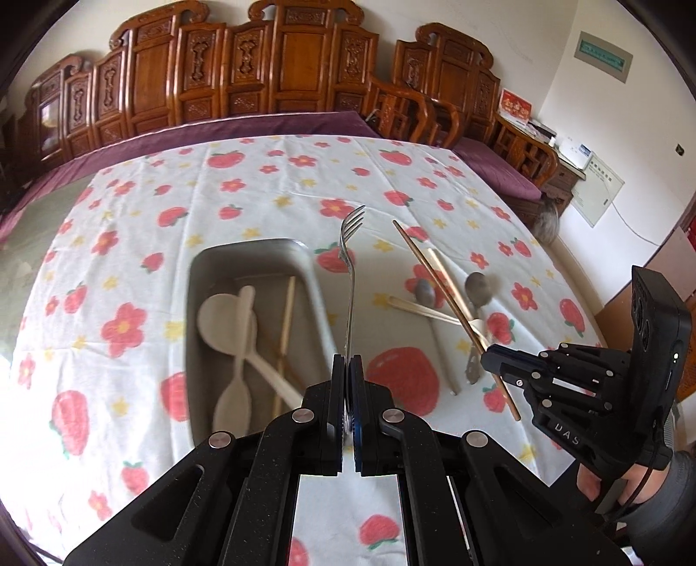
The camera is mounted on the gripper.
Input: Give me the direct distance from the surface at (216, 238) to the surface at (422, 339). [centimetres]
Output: 29.4 centimeters.
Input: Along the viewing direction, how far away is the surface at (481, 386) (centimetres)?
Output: 26.6 centimeters.
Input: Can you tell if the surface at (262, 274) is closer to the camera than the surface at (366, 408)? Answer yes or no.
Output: No.
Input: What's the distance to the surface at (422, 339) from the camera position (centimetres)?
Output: 29.0 centimeters.
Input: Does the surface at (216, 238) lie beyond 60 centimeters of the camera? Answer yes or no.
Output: No.
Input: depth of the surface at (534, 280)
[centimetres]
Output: 40.0 centimeters.
